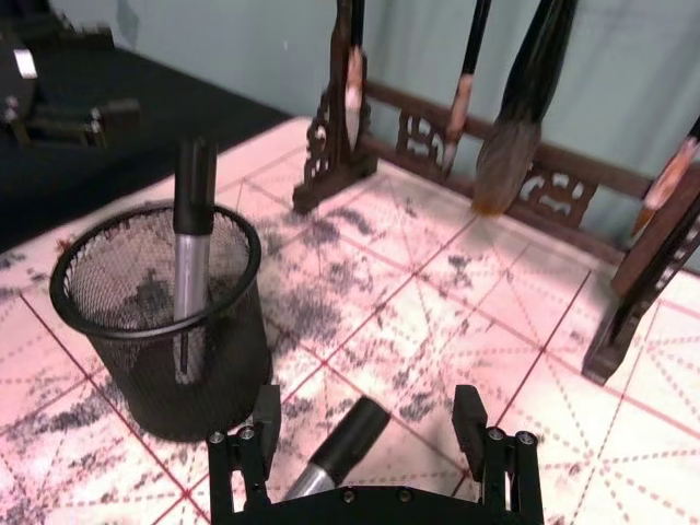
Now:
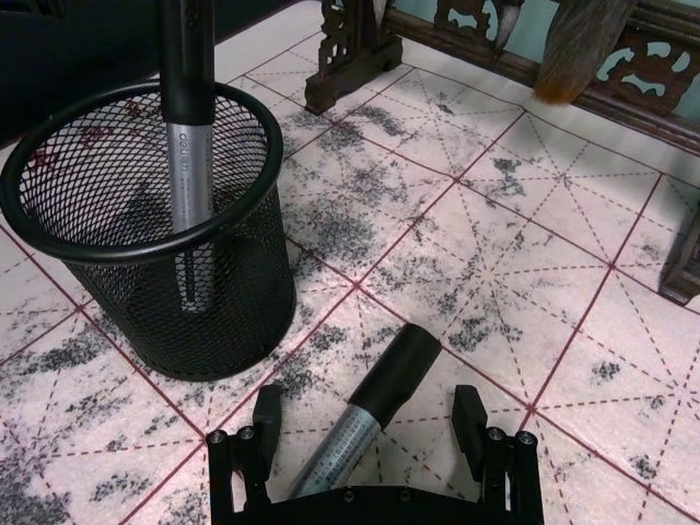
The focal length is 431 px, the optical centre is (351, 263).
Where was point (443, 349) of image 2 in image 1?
[393, 419]
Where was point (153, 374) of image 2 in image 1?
[146, 436]
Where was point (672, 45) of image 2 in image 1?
[569, 177]
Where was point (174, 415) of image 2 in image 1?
[161, 472]
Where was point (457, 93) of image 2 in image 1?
[421, 199]
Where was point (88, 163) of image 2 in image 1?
[111, 258]
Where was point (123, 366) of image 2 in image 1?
[120, 428]
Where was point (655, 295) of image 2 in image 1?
[578, 376]
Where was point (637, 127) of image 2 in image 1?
[554, 236]
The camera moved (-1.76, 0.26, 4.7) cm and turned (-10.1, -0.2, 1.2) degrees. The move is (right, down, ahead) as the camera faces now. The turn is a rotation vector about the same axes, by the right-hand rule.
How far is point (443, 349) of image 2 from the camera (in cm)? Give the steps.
In image 1: (393, 419)
Lens distortion: small
Without the rotation = (393, 419) rotated by (10.1, 0.2, -1.2) degrees = (395, 337)
Parallax in x = 395 - 443 = -48 px
Pixels from centre = 395 - 351 = 44 px
Depth = (focal length × move right - pixels from centre × move ahead) / parallax = (431 × (-1.76) - 44 × 4.7) / (-48) = (-758.56 - 206.8) / (-48) = -965.36 / (-48) = 20.1 cm
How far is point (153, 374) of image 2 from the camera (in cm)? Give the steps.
In image 1: (146, 436)
Lens distortion: small
Without the rotation = (146, 436) rotated by (10.1, 0.2, -1.2) degrees = (161, 357)
Parallax in y = 357 - 374 = -17 px
Pixels from centre = 357 - 263 = 94 px
Depth = (focal length × move down - pixels from centre × move ahead) / parallax = (431 × 0.26 - 94 × 4.7) / (-17) = (112.06 - 441.8) / (-17) = -329.74 / (-17) = 19.4 cm
